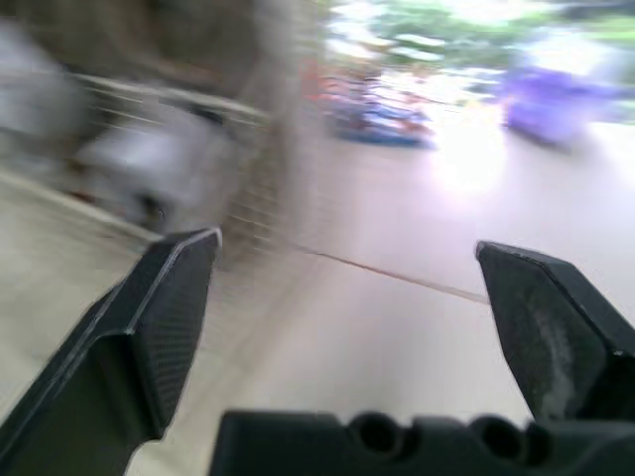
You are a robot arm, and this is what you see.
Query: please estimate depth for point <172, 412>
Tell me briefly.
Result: Relative to the camera, point <172, 412> sits at a depth of 0.071 meters.
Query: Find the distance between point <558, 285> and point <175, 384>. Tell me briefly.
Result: The straight-line distance between point <558, 285> and point <175, 384> is 0.073 meters.
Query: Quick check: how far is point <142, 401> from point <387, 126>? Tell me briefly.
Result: distance from point <142, 401> to point <387, 126> is roughly 0.483 meters
